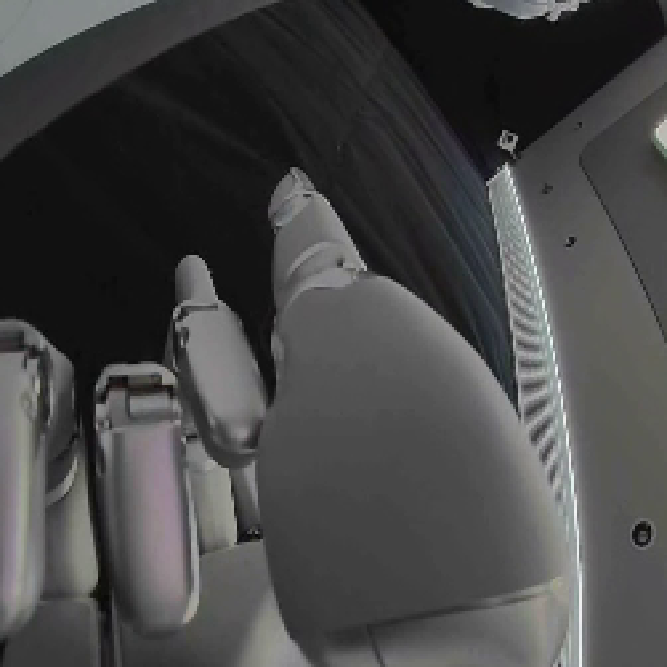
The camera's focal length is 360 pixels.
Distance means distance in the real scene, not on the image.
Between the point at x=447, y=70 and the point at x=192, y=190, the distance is 265.9 centimeters.
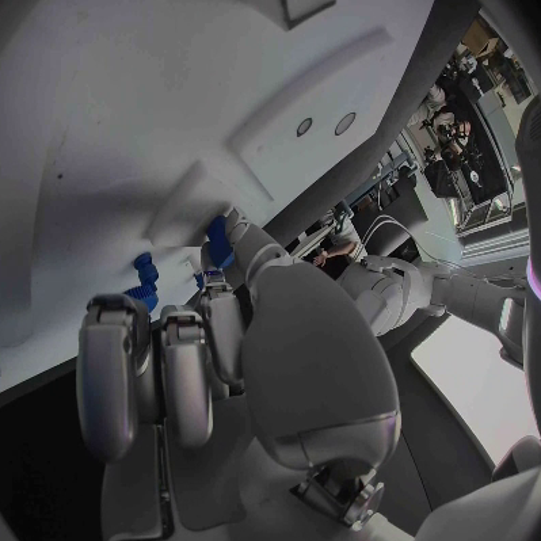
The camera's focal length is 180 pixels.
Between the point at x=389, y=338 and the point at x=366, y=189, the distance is 226.1 centimeters.
